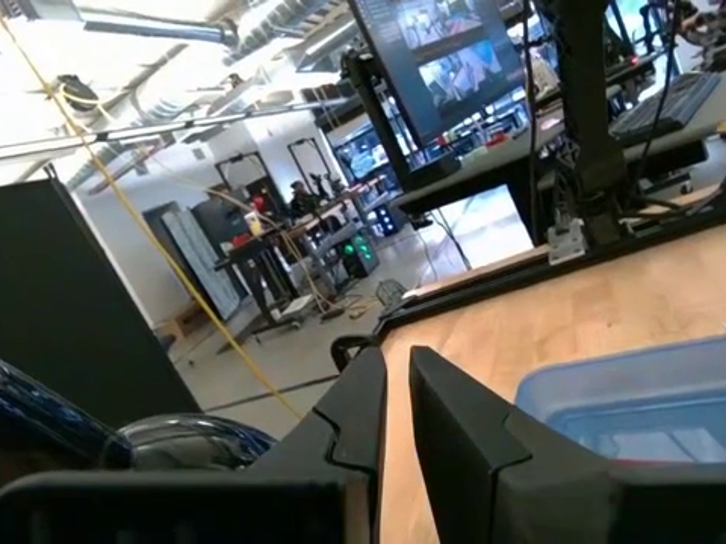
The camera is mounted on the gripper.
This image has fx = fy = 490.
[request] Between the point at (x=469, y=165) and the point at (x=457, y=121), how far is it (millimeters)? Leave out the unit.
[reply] 119
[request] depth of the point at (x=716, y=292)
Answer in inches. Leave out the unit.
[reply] 19.7
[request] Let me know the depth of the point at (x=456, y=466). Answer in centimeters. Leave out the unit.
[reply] 7.5
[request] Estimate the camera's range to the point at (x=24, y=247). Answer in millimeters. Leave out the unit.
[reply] 1958
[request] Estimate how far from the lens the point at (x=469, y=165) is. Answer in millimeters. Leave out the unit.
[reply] 1252
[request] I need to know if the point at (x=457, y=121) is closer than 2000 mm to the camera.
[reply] Yes
